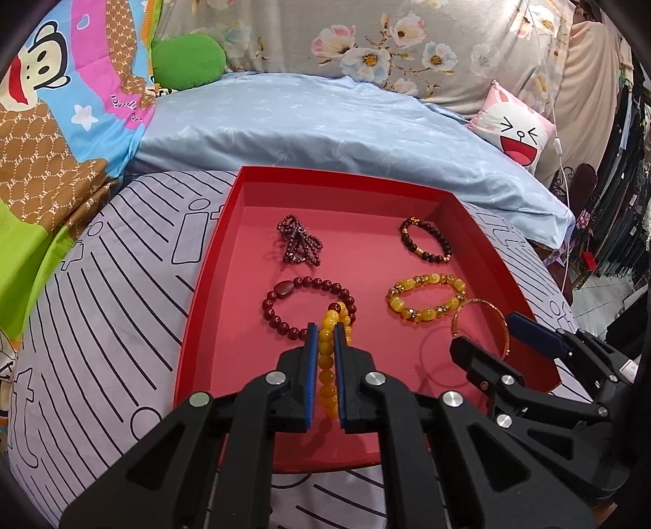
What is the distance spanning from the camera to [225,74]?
771 millimetres

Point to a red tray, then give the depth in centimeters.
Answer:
(212, 261), 14.9 centimeters

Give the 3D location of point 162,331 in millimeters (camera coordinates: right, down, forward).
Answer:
(-119, 48, 150)

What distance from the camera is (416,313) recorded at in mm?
187

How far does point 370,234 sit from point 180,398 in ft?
0.730

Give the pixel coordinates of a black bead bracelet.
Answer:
[425, 240]

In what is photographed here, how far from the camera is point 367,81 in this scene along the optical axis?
0.909 meters

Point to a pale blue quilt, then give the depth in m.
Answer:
(326,134), 0.365 m

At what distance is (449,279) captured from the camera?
0.223 metres

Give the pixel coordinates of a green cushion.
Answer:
(189, 61)

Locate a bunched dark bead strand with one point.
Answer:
(299, 244)

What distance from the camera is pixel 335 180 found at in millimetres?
246

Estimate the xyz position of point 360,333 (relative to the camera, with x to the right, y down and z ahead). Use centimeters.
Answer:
(2.6, 5.0, 17.6)

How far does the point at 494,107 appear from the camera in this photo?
0.754m

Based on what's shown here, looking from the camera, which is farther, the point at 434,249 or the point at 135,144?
the point at 135,144

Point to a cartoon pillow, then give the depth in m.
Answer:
(517, 126), 0.711 m

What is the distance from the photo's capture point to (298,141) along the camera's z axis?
0.356 meters

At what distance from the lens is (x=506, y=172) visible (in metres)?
0.514

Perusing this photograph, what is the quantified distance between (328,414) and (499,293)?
17.9cm

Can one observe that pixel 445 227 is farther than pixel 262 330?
Yes

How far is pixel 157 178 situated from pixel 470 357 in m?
0.400

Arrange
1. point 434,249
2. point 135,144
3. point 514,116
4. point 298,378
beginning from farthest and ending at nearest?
point 514,116 → point 135,144 → point 434,249 → point 298,378

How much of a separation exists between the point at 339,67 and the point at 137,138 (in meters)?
0.934
